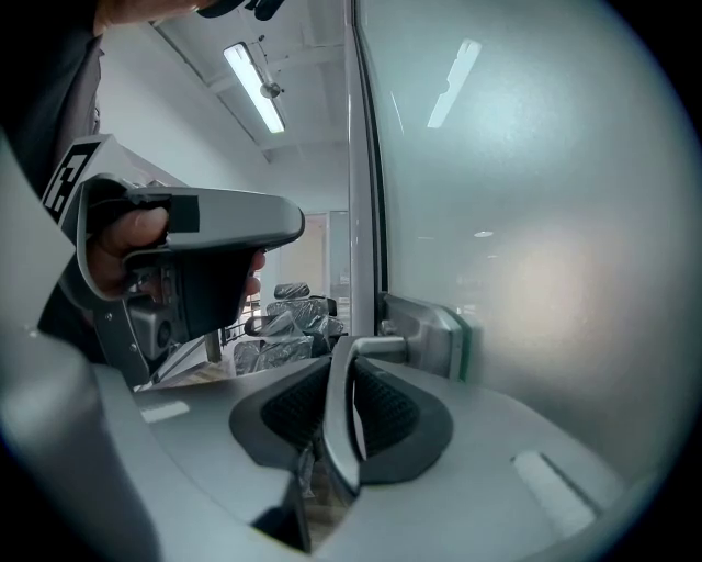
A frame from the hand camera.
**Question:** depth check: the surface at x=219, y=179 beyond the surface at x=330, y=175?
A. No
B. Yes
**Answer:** A

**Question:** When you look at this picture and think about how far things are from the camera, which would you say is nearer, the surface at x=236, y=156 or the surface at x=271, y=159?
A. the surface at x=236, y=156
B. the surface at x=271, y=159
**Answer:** A

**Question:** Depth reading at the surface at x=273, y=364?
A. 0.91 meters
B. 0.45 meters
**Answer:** A

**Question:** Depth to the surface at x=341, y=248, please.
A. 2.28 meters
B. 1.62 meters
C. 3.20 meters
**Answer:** C

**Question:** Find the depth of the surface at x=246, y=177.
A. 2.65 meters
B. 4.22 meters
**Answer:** A

